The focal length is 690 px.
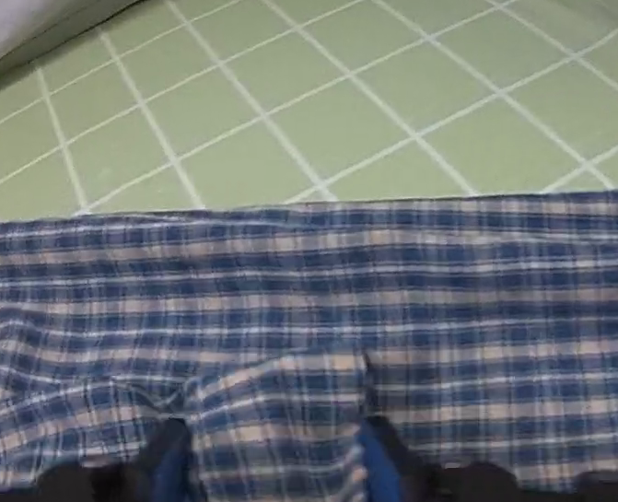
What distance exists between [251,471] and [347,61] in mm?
172

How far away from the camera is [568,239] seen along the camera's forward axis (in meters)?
0.171

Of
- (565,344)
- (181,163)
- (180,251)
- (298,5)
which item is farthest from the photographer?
(298,5)

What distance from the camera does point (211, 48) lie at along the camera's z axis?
0.295 meters

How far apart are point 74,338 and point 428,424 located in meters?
0.106

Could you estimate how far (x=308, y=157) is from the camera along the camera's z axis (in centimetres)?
23.7

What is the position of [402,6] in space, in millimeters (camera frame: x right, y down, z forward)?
(41, -106, 285)

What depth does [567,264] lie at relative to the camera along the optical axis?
165 millimetres

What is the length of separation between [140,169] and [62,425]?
0.368 ft

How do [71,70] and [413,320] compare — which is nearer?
[413,320]

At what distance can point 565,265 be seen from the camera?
0.165m

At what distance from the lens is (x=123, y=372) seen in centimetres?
18.3

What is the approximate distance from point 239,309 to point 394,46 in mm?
137

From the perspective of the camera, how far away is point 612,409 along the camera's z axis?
0.500 feet

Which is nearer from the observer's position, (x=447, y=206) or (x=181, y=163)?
(x=447, y=206)

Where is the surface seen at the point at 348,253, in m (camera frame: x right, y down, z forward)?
(0.010, 0.001, 0.182)

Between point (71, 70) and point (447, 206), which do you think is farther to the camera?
point (71, 70)

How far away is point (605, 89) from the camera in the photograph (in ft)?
0.746

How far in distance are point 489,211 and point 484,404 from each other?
5.4 centimetres

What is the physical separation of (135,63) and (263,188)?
0.116m

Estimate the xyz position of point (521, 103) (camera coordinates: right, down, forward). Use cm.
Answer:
(7.6, -5.2, 23.2)

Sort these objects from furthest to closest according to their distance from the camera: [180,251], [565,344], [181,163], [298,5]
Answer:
[298,5] → [181,163] → [180,251] → [565,344]

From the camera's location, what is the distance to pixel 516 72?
0.243 metres
